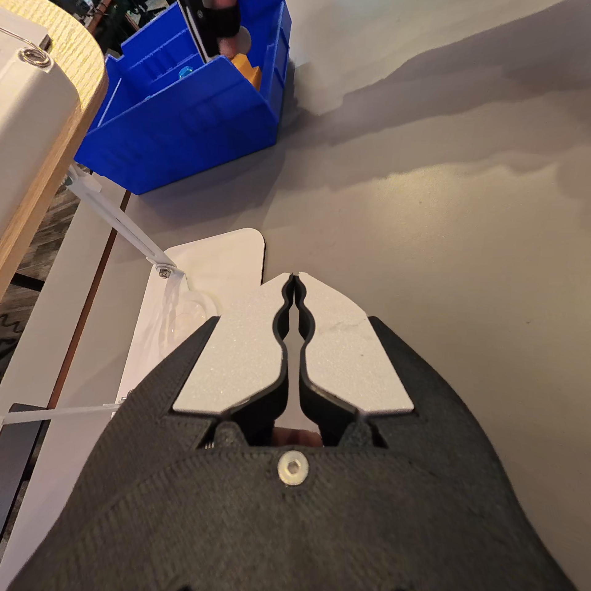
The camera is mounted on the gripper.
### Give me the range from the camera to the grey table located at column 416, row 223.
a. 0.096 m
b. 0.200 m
b

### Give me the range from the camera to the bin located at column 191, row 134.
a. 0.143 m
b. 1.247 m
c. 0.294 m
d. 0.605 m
c

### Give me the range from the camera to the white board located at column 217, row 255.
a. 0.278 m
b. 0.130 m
a

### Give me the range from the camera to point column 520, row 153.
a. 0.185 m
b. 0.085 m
a

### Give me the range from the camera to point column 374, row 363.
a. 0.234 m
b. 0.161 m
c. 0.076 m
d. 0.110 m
c

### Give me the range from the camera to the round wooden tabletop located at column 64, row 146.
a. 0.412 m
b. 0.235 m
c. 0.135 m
c

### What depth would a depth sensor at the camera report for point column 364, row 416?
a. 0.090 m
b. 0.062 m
b

